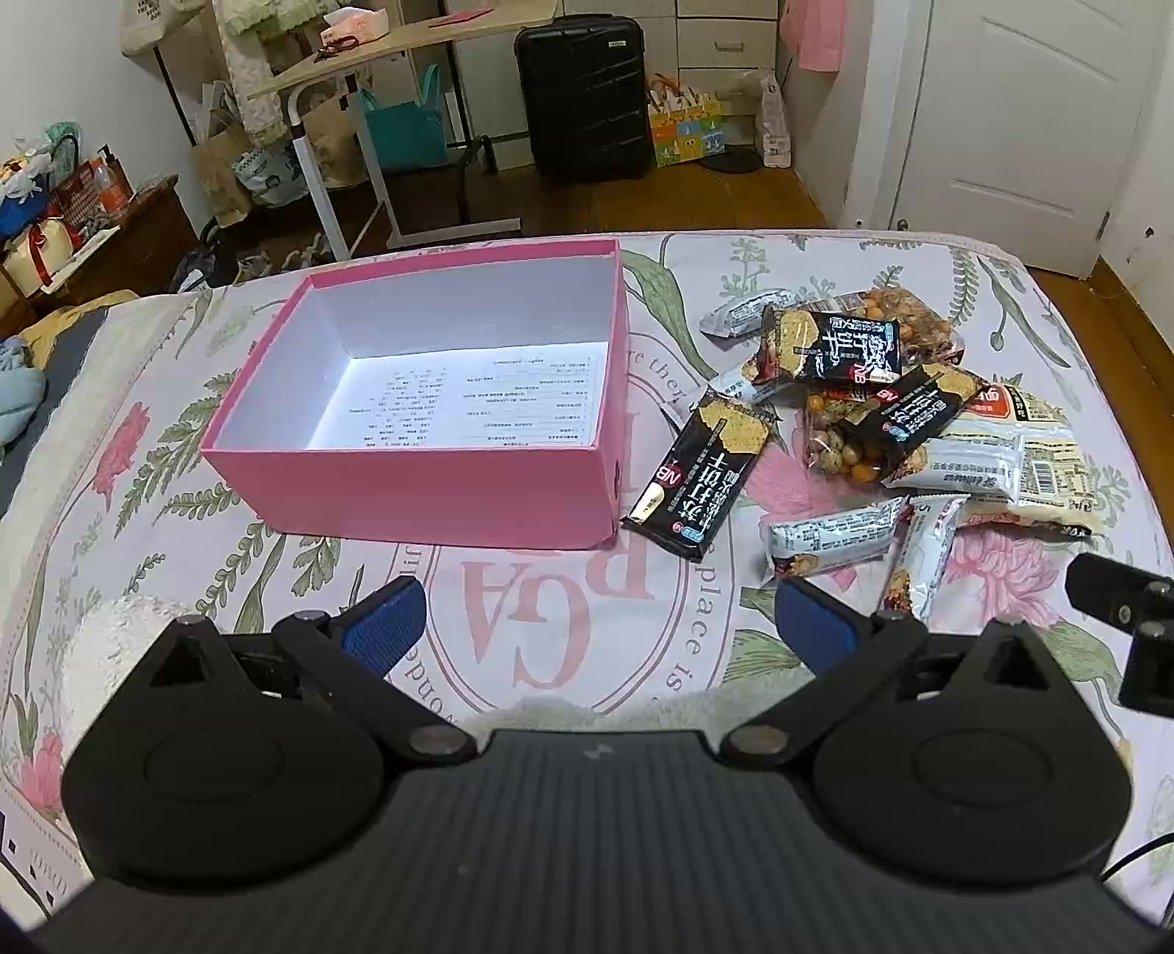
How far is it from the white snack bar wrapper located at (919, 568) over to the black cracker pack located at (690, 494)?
156mm
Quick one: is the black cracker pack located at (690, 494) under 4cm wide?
No
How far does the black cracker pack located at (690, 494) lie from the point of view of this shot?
355mm
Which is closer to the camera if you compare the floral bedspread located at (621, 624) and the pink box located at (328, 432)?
The floral bedspread
